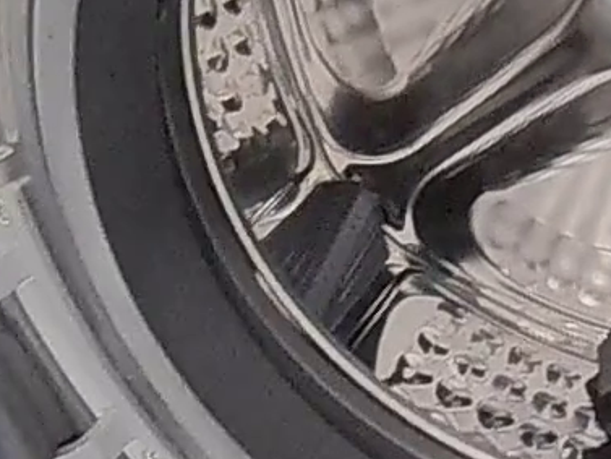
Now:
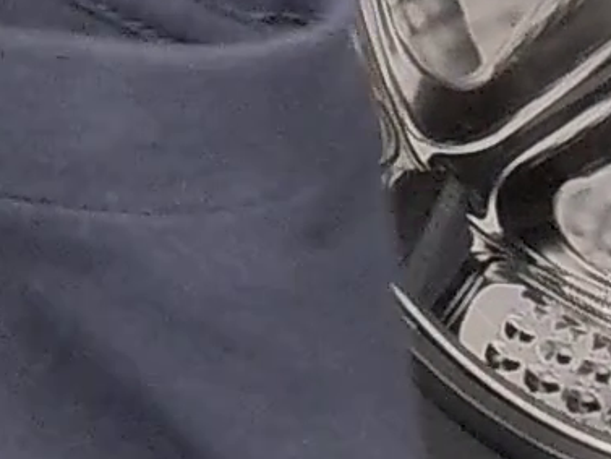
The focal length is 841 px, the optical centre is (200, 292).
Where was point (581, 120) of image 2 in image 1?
[497, 132]
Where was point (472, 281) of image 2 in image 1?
[387, 293]
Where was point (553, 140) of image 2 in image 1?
[469, 151]
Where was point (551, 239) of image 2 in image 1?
[469, 251]
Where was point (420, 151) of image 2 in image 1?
[336, 162]
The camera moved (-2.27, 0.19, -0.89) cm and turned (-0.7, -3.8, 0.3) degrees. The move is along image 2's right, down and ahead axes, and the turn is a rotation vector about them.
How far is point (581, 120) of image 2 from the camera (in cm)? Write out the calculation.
In image 1: (497, 132)
Lens distortion: too large to triangulate
Depth by eye ≈ 49.0 cm
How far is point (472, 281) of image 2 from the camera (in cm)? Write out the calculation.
In image 1: (387, 293)
Lens distortion: too large to triangulate
Depth by eye ≈ 54.9 cm
